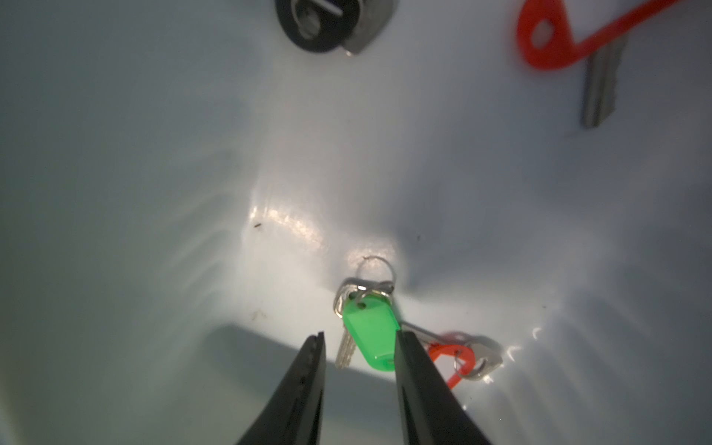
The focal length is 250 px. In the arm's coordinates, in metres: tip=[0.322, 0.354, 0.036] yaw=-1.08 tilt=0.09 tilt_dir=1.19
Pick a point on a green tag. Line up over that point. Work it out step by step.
Green tag: pixel (369, 319)
Spot straight below the gripper: (357, 332)
Error right in the picture ≈ 0.006 m
Error up in the picture ≈ 0.006 m
Picture right, in the arm's axes = (cos(yaw), sin(yaw)) = (cos(-1.08), sin(-1.08)) = (0.471, -0.882)
Picture up, in the arm's axes = (-sin(yaw), cos(yaw)) = (0.882, 0.471)
Move = error right · picture right + error up · picture up = 0.006 · (0.471, -0.882) + 0.006 · (0.882, 0.471) = (0.008, -0.002) m
New position = tip + move = (0.322, 0.354) + (0.008, -0.002) = (0.330, 0.352) m
Length of the move = √(0.008² + (-0.002)²) = 0.008 m
Lined up before moving (within 0.02 m)? 0.008 < 0.02, so yes
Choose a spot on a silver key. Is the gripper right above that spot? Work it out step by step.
Silver key: pixel (604, 61)
Spot straight below the gripper: (357, 332)
Error right in the picture ≈ 0.069 m
Error up in the picture ≈ 0.095 m
Picture right, in the arm's axes = (cos(yaw), sin(yaw)) = (cos(-1.08), sin(-1.08)) = (0.471, -0.882)
Picture up, in the arm's axes = (-sin(yaw), cos(yaw)) = (0.882, 0.471)
Move = error right · picture right + error up · picture up = 0.069 · (0.471, -0.882) + 0.095 · (0.882, 0.471) = (0.116, -0.016) m
New position = tip + move = (0.322, 0.354) + (0.116, -0.016) = (0.438, 0.338) m
Length of the move = √(0.116² + (-0.016)²) = 0.117 m
Lined up (within 0.02 m)? 0.117 ≥ 0.02, so no
